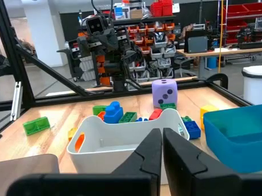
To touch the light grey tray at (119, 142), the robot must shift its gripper 6 centimeters left, 17 centimeters down and 26 centimeters forward.
